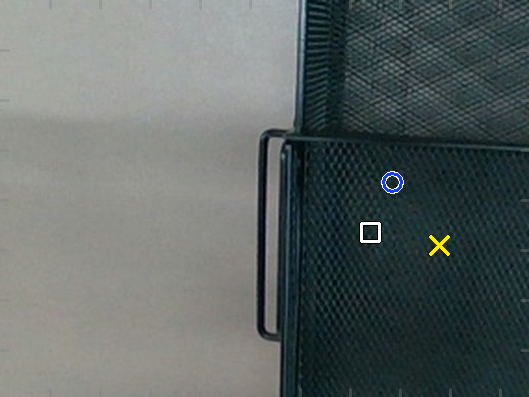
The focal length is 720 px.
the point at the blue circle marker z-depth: 41.6cm
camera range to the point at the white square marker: 42.3cm
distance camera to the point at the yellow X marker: 41.7cm
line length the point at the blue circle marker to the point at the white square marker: 3.3cm
